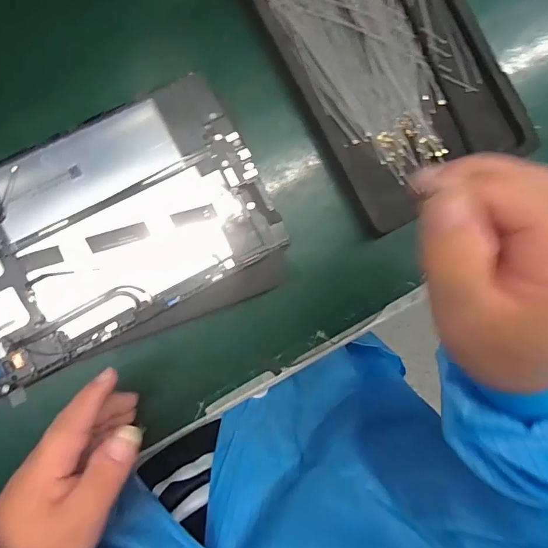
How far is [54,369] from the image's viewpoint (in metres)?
0.30

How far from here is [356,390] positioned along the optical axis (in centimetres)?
37.8

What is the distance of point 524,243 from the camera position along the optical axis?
0.491 feet

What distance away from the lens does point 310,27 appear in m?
0.32

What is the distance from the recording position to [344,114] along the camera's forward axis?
327 mm

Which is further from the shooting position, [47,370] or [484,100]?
[484,100]

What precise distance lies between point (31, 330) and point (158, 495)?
146 millimetres

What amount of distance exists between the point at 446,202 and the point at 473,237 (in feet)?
0.05

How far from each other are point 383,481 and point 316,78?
287 millimetres

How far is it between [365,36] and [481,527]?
32.9cm

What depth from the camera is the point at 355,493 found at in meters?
0.24

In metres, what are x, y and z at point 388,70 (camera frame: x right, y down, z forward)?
(0.092, -0.165, 0.326)

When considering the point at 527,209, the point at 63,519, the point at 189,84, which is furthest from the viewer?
the point at 189,84

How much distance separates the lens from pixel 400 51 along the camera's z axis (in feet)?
1.07

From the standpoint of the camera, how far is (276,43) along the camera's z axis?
31.2 centimetres

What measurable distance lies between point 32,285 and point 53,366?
6.0 cm

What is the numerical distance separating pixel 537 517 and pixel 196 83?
0.32m

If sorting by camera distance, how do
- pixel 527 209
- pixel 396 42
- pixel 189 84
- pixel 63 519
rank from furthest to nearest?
pixel 396 42 → pixel 189 84 → pixel 63 519 → pixel 527 209

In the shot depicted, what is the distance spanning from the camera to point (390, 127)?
1.077 ft

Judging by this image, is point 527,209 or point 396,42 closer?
point 527,209

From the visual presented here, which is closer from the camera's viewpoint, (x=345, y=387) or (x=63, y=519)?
(x=63, y=519)

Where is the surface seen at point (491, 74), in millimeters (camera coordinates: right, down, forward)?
(176, -164, 334)

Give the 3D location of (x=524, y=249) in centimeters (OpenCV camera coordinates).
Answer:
(8.7, -1.0, 15.0)
